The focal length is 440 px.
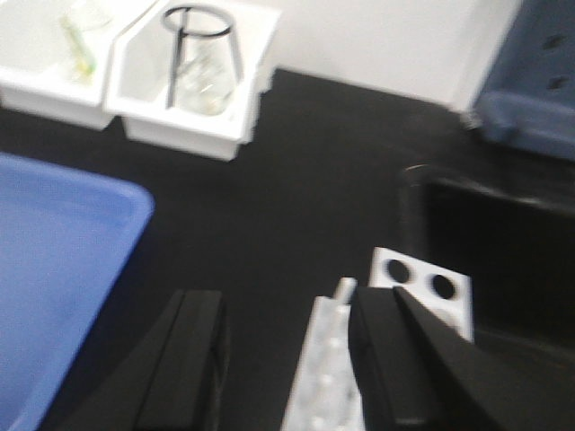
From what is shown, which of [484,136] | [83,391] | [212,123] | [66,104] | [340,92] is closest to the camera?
[83,391]

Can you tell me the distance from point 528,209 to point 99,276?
506 millimetres

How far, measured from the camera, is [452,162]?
0.611 meters

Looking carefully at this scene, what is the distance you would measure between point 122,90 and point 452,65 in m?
0.477

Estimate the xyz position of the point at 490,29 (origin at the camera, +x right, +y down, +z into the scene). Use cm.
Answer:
(28.4, -24.9, 63.1)

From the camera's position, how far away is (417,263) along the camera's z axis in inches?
13.83

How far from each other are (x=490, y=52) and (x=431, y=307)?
1.565ft

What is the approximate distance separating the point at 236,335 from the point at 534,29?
55.3 centimetres

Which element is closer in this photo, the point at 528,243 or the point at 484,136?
the point at 528,243

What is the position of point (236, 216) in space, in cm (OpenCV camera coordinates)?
(-5.5, 1.2, 48.2)

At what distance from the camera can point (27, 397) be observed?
1.069 ft

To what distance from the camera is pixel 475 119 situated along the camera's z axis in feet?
2.187

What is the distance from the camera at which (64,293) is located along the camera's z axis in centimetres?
38.8

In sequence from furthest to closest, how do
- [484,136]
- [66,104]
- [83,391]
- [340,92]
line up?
[340,92] → [484,136] → [66,104] → [83,391]

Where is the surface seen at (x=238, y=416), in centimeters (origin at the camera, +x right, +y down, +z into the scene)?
(-3.7, 15.8, 34.1)

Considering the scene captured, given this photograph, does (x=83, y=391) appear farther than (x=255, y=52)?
No

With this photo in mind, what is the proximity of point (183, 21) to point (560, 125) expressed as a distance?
52.3cm

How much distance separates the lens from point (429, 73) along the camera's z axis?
0.698 m

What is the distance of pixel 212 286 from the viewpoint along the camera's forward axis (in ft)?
1.367

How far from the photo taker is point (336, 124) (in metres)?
0.636

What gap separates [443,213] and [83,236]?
1.303 ft

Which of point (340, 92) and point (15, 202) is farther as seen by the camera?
point (340, 92)

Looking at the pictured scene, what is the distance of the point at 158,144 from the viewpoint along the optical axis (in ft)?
1.782
